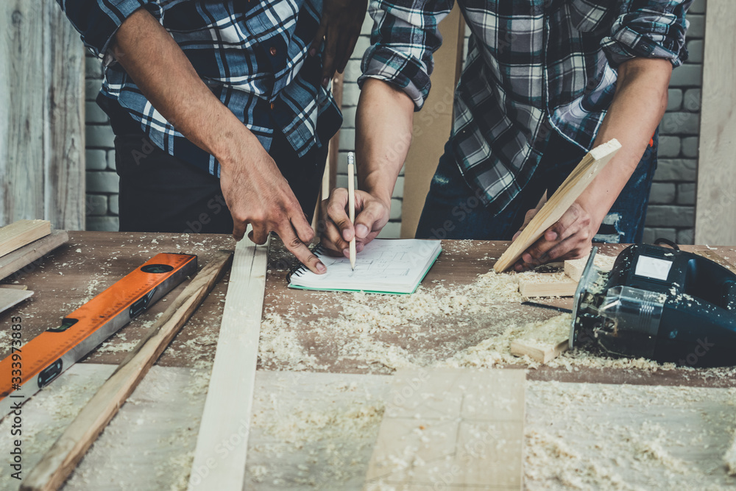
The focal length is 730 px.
(1) Length of the open notebook located at (374,268) (longest side) (m)?
Solution: 0.187 metres
(2) The denim jeans located at (548,175) is how far from the camera (m)?
Solution: 1.147 metres
(3) Estimate how far from the lens the open notebook located at (374,268) is. (in m)
Solution: 0.900 metres
